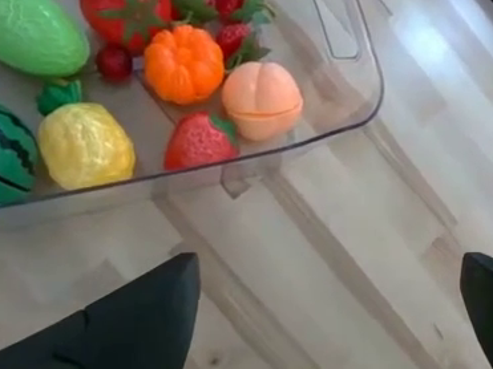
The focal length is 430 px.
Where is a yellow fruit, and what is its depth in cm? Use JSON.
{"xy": [84, 141], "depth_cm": 23.2}
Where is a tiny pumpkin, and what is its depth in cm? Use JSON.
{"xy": [185, 59], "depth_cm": 27.5}
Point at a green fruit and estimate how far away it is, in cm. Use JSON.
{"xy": [19, 24], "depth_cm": 24.2}
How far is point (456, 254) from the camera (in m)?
0.366
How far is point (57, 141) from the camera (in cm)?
23.2
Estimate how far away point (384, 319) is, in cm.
32.7
